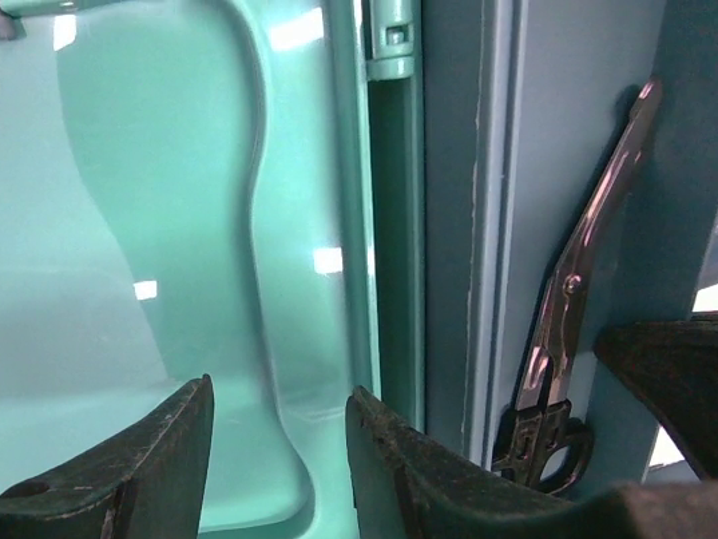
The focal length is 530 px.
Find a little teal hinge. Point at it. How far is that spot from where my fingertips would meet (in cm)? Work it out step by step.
Where the fingertips would meet: pixel (276, 391), depth ≈ 14.9 cm
Little teal hinge: pixel (392, 19), depth ≈ 11.3 cm
Ahead = object depth - fingertip depth = 11.3 - 14.9 = -3.6 cm
Right of the fingertips ≈ 2.6 cm
Down from the fingertips ≈ -8.5 cm
Distance = √(ahead² + right² + down²) = √((-3.6)² + 2.6² + (-8.5)²) = 9.6 cm
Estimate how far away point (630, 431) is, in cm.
17.3
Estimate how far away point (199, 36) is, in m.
0.118
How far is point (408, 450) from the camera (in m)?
0.092
